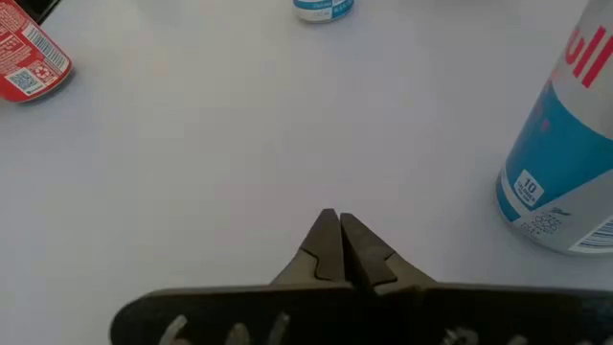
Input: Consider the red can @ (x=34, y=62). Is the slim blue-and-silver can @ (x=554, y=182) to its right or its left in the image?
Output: right
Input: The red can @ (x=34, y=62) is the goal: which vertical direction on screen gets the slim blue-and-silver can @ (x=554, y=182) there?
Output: up
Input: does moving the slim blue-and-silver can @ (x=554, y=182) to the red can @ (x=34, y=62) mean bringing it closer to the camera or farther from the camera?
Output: farther
